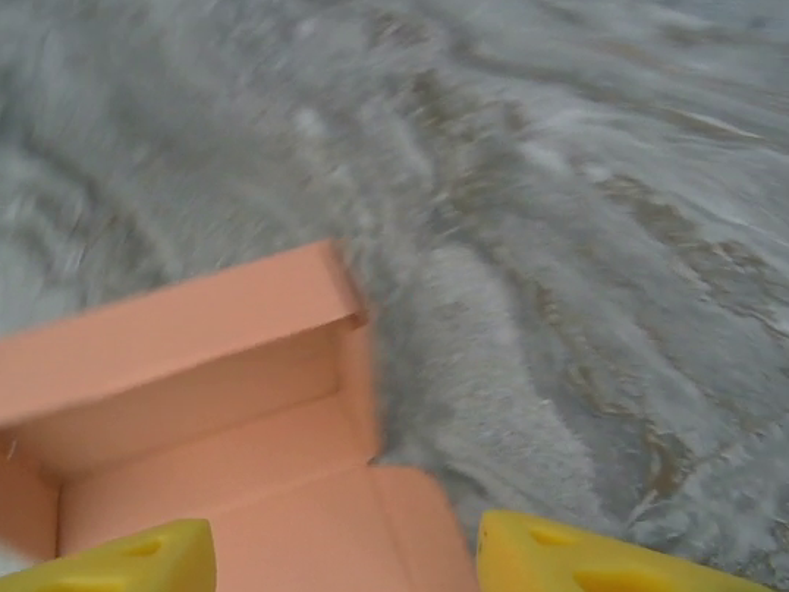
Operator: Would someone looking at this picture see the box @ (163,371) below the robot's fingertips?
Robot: no
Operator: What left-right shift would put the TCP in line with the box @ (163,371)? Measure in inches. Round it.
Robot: 2 in to the left
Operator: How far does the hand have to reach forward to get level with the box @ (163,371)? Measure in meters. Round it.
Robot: 0.08 m
